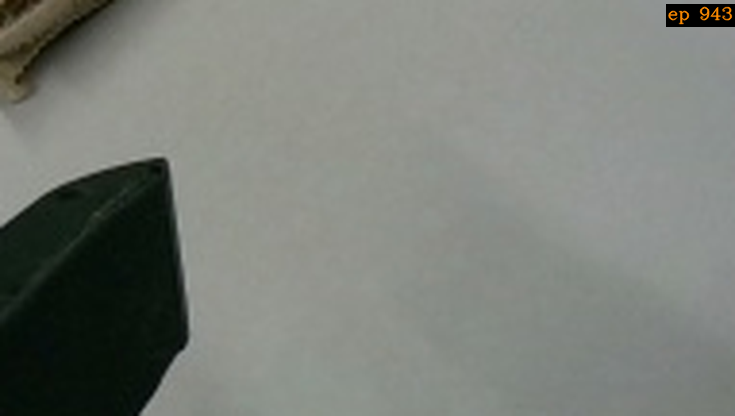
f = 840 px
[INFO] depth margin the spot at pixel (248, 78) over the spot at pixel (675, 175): 4.0 cm
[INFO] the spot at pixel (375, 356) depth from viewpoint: 14.4 cm
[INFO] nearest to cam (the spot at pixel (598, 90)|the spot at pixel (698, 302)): the spot at pixel (698, 302)
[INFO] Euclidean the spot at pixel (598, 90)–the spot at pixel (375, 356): 6.4 cm
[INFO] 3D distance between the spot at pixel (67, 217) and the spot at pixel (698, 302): 9.5 cm
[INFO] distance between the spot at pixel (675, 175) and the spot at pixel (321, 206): 6.6 cm
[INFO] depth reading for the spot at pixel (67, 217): 8.2 cm
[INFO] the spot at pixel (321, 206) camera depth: 16.1 cm
